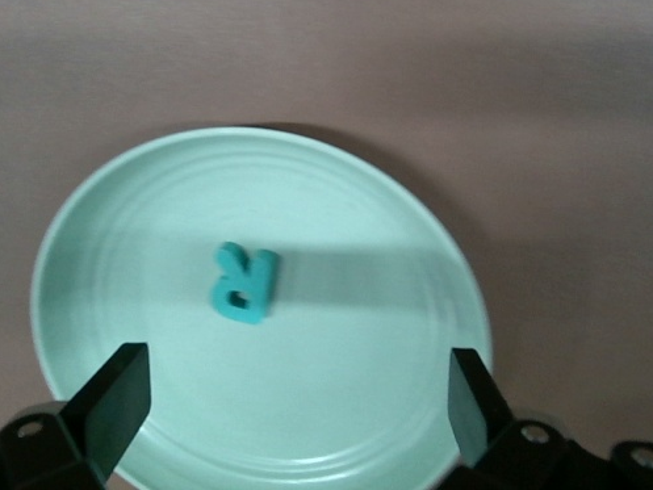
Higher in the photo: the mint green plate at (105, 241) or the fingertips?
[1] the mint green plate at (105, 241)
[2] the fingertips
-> 1
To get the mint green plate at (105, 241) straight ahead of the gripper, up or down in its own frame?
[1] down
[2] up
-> 2
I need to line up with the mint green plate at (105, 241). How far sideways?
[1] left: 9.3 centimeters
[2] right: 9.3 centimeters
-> 1
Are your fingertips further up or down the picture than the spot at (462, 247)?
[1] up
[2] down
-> 2
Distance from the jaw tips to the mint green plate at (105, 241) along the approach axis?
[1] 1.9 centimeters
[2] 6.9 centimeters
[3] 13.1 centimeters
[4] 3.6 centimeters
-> 2
